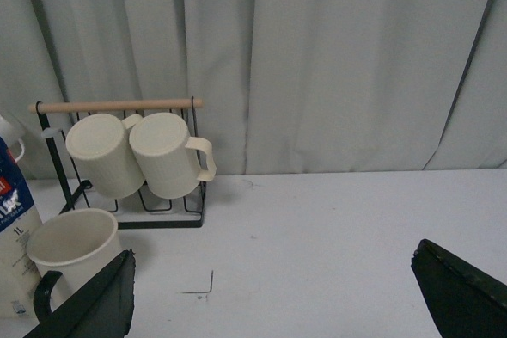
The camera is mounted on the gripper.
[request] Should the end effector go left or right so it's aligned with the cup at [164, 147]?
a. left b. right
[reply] a
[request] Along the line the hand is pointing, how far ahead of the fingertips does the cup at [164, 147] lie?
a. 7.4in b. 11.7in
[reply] b
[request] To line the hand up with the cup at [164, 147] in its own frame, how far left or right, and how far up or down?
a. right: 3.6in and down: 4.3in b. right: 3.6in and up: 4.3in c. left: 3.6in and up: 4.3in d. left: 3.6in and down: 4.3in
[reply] d
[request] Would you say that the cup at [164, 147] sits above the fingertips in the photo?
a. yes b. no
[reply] a
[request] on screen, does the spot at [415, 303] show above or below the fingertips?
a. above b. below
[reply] b
